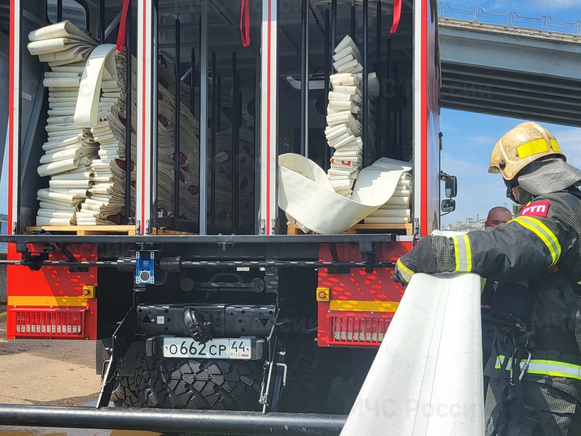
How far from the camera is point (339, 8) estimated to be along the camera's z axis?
18.0 ft

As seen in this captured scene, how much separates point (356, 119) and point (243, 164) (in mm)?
2497

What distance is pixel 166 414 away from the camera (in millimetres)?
3528

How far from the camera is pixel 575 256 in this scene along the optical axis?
266cm

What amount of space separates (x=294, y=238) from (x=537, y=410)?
5.82ft

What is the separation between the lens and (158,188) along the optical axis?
4.71 meters

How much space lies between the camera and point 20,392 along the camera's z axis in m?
6.44

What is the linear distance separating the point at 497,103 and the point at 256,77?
27.3 meters

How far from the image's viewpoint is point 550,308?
2662 mm

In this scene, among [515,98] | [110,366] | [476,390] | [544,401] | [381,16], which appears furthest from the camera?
[515,98]

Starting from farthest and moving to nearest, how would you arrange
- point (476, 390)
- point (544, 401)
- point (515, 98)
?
point (515, 98), point (544, 401), point (476, 390)

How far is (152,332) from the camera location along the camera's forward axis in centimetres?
434

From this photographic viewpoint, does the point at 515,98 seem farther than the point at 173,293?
Yes

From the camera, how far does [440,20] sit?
26289mm

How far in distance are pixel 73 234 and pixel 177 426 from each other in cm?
171

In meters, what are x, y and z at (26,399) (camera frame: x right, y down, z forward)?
(-2.54, 1.75, 6.17)

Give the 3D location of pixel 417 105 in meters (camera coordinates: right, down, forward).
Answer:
(0.79, -0.70, 4.11)

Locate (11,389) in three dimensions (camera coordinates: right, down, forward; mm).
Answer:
(-2864, 1757, 6574)

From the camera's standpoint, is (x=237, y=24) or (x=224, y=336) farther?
(x=237, y=24)

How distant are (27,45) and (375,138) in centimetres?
293

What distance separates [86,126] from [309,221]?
1680 millimetres

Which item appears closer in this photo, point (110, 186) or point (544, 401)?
point (544, 401)

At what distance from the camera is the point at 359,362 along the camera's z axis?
4338 millimetres
